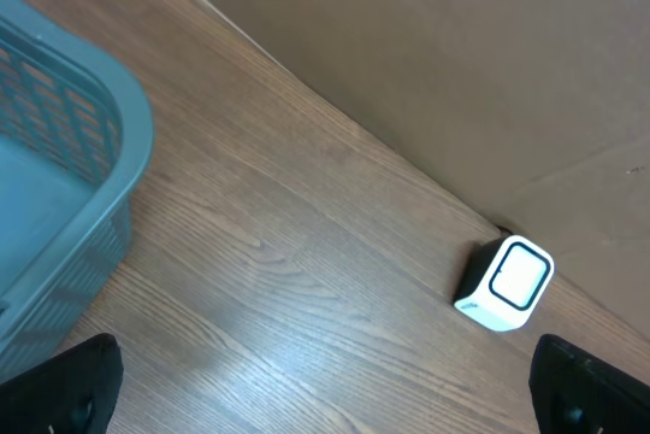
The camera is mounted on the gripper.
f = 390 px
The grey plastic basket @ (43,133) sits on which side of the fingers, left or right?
left
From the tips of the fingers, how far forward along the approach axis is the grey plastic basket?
12.8 inches
